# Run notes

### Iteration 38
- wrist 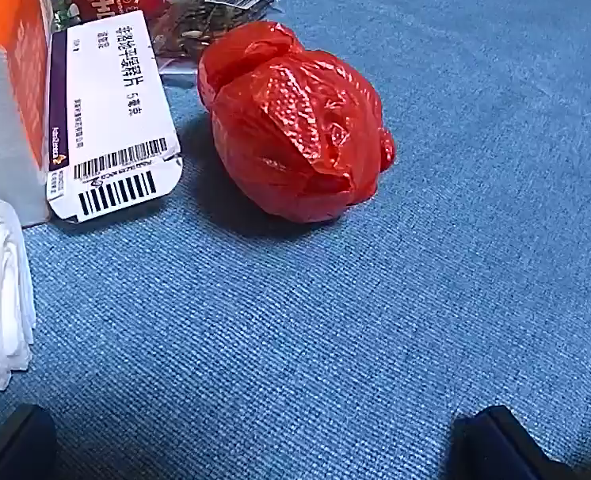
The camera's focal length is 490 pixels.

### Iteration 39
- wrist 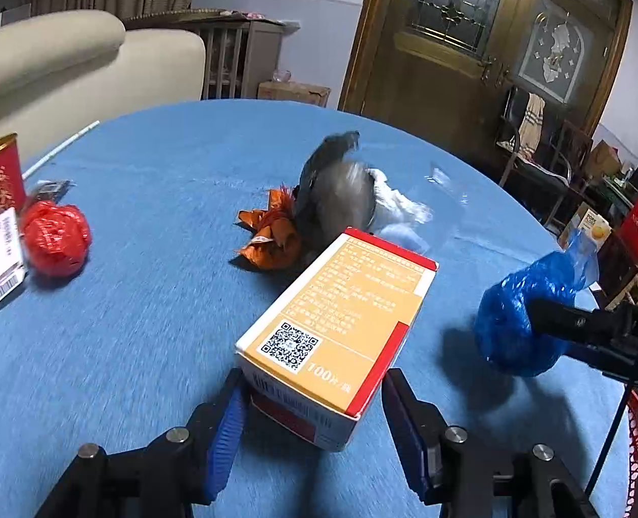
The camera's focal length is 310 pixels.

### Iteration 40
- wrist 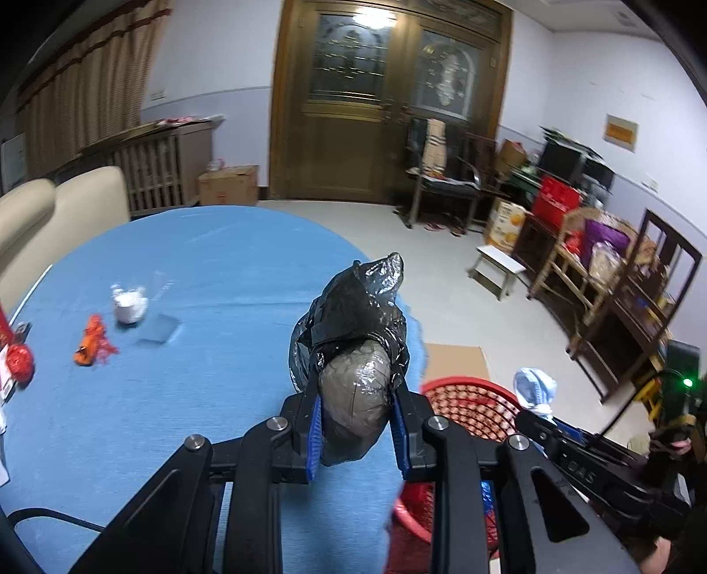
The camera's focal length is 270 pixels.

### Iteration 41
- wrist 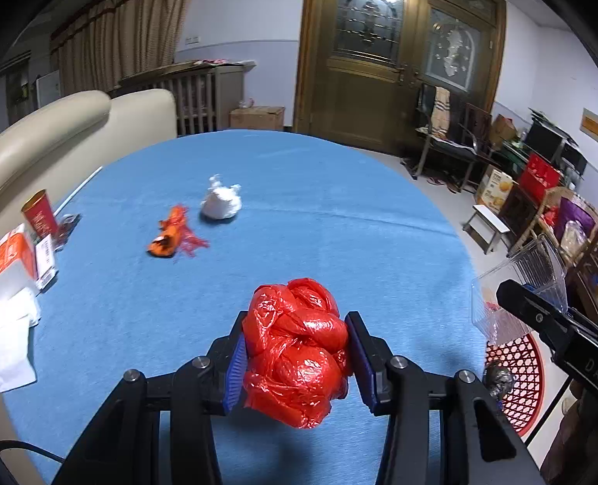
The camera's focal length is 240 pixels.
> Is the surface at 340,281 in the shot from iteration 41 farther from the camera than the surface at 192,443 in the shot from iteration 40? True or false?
True
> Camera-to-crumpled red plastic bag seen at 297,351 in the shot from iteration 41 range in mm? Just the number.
87
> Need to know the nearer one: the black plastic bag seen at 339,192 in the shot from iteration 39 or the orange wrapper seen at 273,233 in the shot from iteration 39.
black plastic bag
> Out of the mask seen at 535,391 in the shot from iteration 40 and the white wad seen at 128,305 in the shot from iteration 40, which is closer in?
mask
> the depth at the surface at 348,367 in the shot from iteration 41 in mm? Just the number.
93
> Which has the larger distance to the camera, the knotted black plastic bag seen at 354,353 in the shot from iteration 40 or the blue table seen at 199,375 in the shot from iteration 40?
blue table
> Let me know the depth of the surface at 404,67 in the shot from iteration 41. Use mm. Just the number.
1788
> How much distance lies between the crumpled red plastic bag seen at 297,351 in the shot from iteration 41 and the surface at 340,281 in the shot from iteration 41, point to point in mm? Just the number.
173
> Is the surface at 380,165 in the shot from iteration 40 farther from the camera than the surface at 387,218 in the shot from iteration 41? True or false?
True
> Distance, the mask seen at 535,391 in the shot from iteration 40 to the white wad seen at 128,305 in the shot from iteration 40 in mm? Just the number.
457
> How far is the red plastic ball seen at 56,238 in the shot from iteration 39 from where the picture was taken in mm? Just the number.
150
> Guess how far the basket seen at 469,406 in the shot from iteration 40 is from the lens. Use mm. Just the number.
355
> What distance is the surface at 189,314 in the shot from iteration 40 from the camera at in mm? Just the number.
321
